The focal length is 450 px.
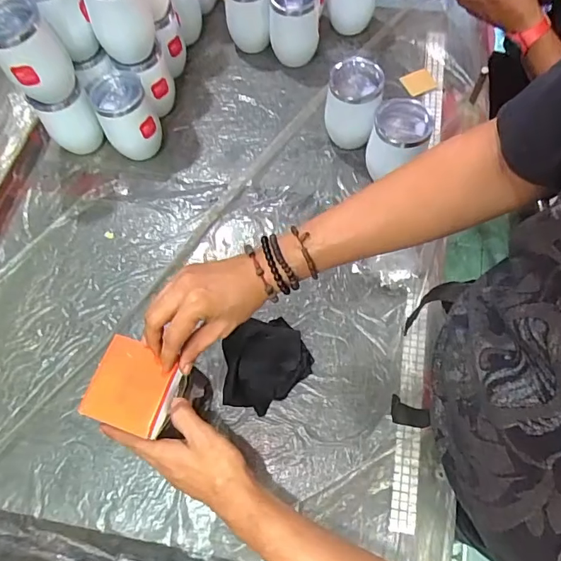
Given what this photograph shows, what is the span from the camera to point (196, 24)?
871 mm

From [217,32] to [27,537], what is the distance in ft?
2.936

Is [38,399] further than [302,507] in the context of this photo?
Yes

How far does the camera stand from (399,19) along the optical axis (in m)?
0.874

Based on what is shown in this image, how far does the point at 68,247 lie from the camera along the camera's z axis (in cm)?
71.0

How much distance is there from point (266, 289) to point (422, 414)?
0.198 metres

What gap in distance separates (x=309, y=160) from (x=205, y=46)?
35.8 cm

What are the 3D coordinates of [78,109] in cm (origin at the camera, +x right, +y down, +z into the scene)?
(-31.4, -26.5, 70.5)

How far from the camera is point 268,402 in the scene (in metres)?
0.584

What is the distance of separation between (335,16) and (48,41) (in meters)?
0.527

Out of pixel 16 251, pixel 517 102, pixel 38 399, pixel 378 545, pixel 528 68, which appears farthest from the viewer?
pixel 528 68

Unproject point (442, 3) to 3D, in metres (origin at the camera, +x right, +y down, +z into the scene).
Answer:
(0.321, -0.548, 0.897)

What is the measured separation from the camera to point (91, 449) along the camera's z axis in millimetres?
580

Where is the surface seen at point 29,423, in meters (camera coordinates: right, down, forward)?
(-0.332, 0.189, 0.600)

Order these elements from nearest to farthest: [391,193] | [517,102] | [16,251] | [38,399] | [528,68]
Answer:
[517,102] → [391,193] → [38,399] → [16,251] → [528,68]

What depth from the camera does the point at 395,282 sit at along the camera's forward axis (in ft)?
2.058

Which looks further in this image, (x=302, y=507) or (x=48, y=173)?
(x=48, y=173)

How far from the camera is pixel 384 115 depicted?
62.7 cm

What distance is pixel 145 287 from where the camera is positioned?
2.173ft

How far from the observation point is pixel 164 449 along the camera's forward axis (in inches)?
18.01

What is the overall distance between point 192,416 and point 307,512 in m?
0.200

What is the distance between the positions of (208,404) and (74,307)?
250mm

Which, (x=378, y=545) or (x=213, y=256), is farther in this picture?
(x=213, y=256)
